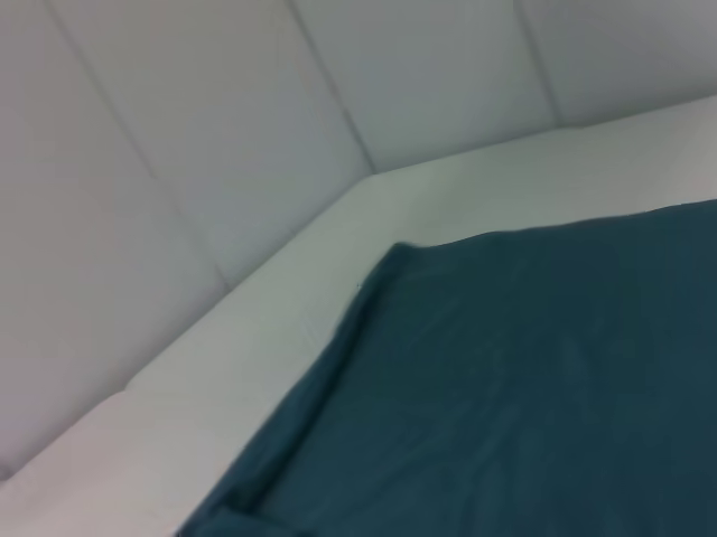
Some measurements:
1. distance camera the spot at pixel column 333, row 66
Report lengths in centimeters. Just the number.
115.0
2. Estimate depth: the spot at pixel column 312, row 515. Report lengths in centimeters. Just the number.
46.9
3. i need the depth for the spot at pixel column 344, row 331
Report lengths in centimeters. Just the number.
66.5
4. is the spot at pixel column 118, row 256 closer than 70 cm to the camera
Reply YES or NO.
NO.
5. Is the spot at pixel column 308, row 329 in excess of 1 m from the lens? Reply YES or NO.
NO.
